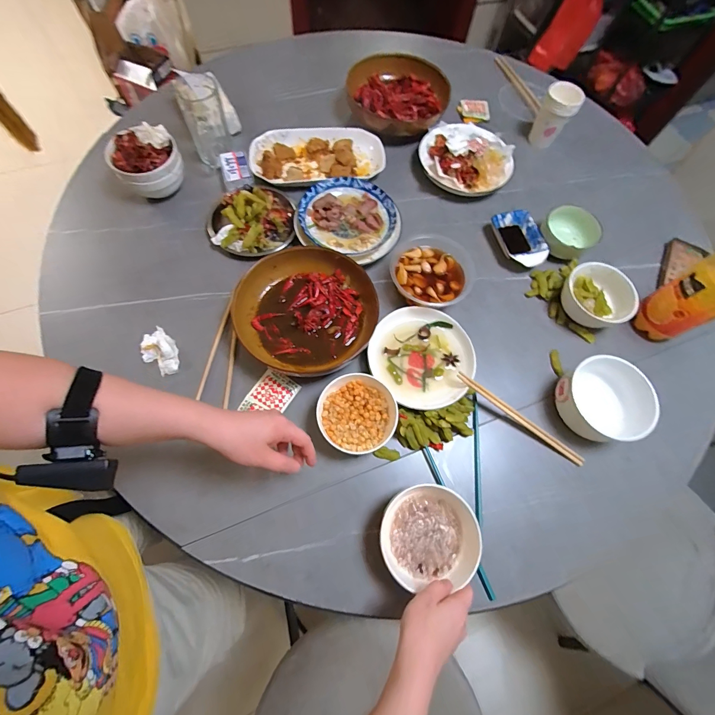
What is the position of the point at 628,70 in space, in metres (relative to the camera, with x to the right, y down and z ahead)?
(1.333, -1.408, 1.688)

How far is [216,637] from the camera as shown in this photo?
55.8 cm

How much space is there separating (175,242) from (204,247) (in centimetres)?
5.6

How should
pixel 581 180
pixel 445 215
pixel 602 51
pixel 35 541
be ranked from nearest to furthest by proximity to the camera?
1. pixel 35 541
2. pixel 445 215
3. pixel 581 180
4. pixel 602 51

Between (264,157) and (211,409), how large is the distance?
59.2 cm

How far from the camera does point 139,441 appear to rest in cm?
34.3

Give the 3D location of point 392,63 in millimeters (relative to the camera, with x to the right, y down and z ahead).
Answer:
(83, -703, 822)

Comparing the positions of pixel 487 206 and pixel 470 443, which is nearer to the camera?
pixel 470 443

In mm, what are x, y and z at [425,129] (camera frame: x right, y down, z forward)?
(151, -508, 766)

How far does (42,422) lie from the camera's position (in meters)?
0.30

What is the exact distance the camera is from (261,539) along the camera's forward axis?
0.49m

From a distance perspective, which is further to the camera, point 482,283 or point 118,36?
point 118,36

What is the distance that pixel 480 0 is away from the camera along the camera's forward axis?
187.3cm

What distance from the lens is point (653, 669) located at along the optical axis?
2.402 ft

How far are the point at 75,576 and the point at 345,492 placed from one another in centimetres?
31.3

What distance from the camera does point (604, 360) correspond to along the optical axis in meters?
0.54

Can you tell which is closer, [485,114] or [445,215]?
[445,215]

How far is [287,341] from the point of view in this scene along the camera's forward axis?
57.6cm

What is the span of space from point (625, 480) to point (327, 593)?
18.74 inches

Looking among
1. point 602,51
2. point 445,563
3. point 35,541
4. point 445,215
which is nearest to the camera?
point 35,541

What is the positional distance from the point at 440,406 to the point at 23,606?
48.9cm

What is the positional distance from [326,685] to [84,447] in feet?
2.31

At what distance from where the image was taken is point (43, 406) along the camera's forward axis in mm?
300
